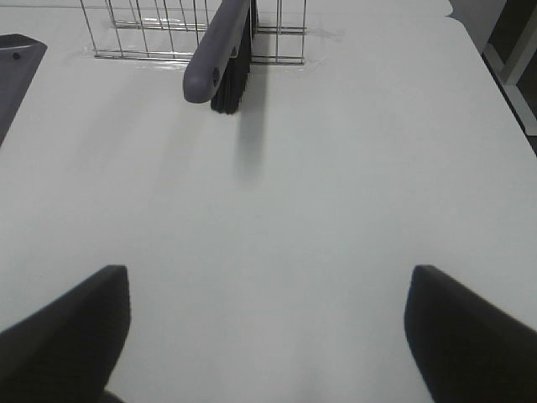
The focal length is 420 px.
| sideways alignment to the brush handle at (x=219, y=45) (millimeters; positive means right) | -40 |
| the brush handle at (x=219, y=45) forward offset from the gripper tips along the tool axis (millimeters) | 316 |
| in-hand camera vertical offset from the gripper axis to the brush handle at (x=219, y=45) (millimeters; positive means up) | +55 |
